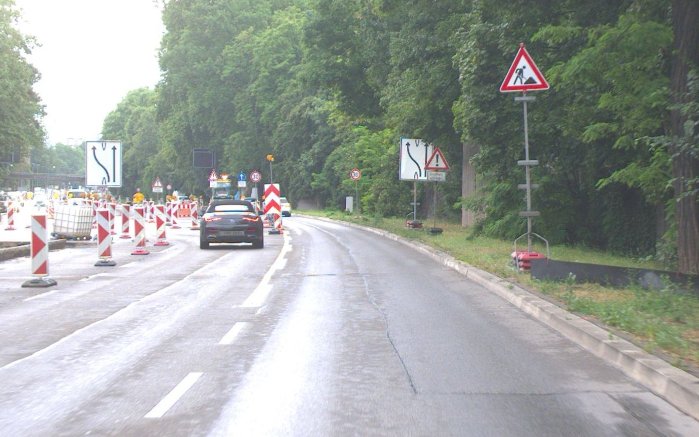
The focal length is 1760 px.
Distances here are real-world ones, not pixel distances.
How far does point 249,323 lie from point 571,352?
16.0 ft

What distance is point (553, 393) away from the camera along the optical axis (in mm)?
13903

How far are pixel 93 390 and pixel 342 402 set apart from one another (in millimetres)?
2209

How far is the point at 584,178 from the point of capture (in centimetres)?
4525

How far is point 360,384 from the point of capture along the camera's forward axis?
14.3 metres

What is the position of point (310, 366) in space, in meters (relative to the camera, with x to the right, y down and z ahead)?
(-0.36, 1.36, 16.34)

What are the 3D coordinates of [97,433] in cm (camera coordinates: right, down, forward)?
(-166, 141, 1164)

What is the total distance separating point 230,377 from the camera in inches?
589

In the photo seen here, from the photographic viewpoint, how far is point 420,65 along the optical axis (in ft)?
240

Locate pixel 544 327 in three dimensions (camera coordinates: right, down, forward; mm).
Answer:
(2213, 1233, 19897)

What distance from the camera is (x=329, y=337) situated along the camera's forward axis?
19.0 m

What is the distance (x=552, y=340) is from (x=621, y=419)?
6405mm

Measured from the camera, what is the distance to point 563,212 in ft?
148

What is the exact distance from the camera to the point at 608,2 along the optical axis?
37.4m

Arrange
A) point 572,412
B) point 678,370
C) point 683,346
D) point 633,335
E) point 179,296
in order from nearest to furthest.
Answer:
point 572,412, point 678,370, point 683,346, point 633,335, point 179,296

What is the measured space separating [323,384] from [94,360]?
10.1ft

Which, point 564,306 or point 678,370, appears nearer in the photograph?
point 678,370

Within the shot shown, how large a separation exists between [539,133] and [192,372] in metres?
23.9

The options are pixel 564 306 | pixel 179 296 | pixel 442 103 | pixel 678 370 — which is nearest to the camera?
pixel 678 370

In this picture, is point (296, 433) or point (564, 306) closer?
point (296, 433)

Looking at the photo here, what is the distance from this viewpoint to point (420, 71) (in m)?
68.8

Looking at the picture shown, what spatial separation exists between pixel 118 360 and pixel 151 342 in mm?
1834

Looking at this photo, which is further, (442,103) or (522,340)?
(442,103)
